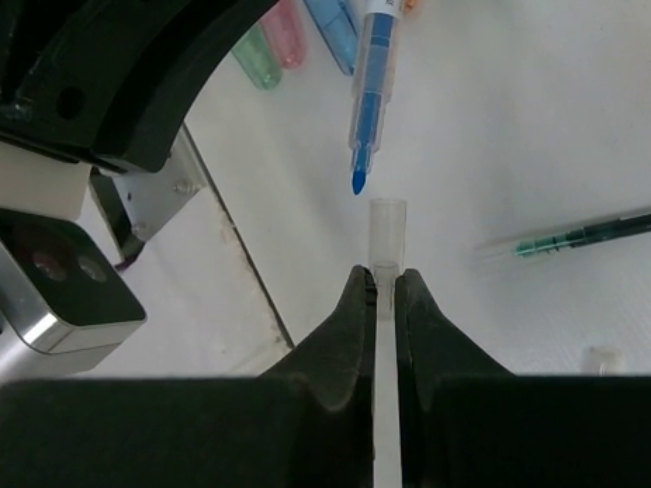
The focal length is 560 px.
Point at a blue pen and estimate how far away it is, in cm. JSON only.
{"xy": [329, 7], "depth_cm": 34.1}
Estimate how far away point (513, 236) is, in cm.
29.8
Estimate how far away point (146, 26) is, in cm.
13.0
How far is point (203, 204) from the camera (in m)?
0.409
